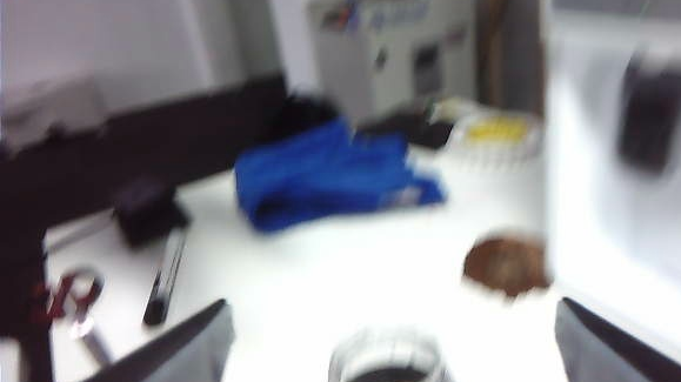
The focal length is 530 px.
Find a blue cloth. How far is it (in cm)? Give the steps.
Pixel: (329, 176)
Edge pixels: (235, 187), (407, 158)
Apparent size = √((407 - 235)² + (187 - 158)²) = 174 px
Physical size ≈ 19.3 cm
Distance = focal length × physical size / apparent size = 530 × 19.3 / 174 = 58.8 cm
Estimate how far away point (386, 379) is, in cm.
20.6
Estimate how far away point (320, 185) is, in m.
0.545
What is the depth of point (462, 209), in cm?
53.8
